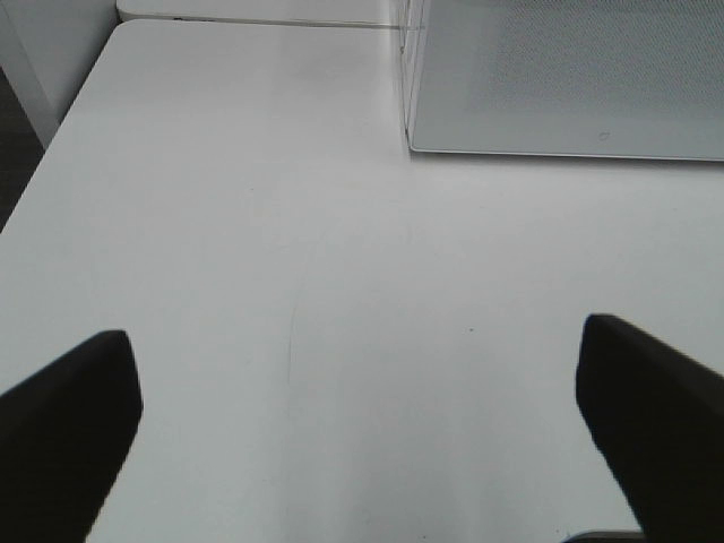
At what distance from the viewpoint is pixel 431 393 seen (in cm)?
38.8

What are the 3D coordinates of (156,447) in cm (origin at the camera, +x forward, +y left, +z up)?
(35.5, 12.8, -12.6)

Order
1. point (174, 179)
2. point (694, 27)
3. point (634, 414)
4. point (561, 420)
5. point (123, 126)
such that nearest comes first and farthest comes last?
point (634, 414), point (561, 420), point (694, 27), point (174, 179), point (123, 126)

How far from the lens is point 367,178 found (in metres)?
0.521

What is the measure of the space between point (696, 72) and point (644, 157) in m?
0.094

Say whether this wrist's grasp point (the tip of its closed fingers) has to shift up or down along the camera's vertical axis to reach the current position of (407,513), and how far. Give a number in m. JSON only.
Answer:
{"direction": "down", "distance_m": 0.128}

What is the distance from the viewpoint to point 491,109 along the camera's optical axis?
19.02 inches

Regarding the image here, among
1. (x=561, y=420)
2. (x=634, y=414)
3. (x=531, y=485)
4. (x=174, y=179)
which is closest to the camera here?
(x=634, y=414)

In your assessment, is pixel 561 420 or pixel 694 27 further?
pixel 694 27

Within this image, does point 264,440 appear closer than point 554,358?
Yes

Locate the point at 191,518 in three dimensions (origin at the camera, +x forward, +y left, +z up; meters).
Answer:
(0.330, 0.098, -0.159)

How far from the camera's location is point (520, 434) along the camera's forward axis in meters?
0.373

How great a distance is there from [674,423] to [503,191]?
439 millimetres

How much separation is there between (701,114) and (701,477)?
496mm

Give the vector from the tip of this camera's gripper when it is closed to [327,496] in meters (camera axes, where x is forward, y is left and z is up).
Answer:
(0.221, 0.020, -0.120)

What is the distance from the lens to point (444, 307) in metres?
0.434

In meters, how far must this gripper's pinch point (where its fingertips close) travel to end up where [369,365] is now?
0.283

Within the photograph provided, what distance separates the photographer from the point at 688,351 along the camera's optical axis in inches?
16.47

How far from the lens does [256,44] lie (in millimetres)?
655

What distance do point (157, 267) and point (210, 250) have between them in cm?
4.3

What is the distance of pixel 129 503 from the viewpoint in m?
0.333

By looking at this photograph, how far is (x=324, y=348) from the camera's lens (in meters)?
0.405

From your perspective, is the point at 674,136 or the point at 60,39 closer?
the point at 674,136

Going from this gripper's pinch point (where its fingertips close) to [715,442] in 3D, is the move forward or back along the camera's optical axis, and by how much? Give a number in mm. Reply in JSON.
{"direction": "back", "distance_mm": 38}

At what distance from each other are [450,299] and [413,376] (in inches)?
2.94

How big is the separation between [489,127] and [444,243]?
0.379 ft

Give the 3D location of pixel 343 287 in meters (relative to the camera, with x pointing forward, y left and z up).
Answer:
(0.440, 0.013, -0.032)
